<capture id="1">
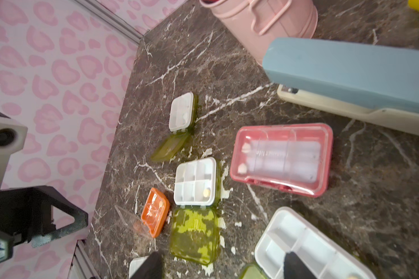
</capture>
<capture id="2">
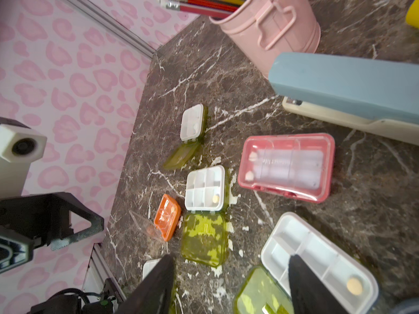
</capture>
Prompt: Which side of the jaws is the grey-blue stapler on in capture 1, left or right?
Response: right

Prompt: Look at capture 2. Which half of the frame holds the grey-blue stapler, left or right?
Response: right

